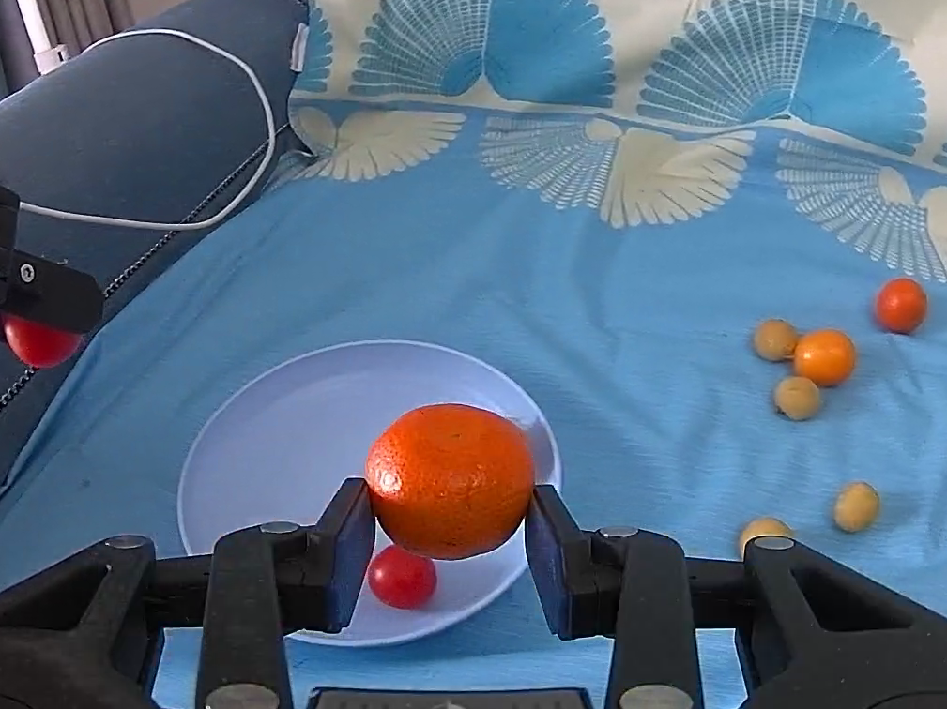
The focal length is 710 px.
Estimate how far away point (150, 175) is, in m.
0.484
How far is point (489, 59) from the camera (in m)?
0.630
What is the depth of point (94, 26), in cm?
89.8
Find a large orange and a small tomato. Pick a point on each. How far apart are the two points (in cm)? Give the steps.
Large orange: at (450, 480), depth ~ 12.2 cm
Small tomato: at (403, 576), depth ~ 29.5 cm
Difference in the image plane ~ 8.3 cm
Depth difference = 29.5 - 12.2 = 17.3 cm
Straight-line distance = sqrt(difference in the image plane**2 + depth difference**2) = sqrt(8.3**2 + 17.3**2) = 19.2 cm
